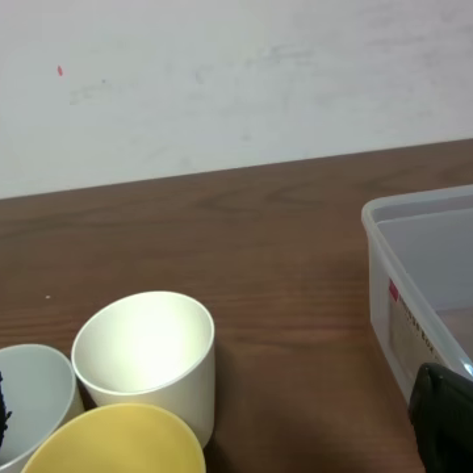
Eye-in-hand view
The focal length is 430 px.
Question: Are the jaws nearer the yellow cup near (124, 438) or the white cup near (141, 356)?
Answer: the yellow cup

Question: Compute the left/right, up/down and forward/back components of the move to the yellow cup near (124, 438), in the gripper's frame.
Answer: 3.3 cm left, 9.3 cm down, 6.2 cm forward

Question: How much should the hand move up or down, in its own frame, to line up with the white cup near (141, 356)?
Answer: 11.5 cm down

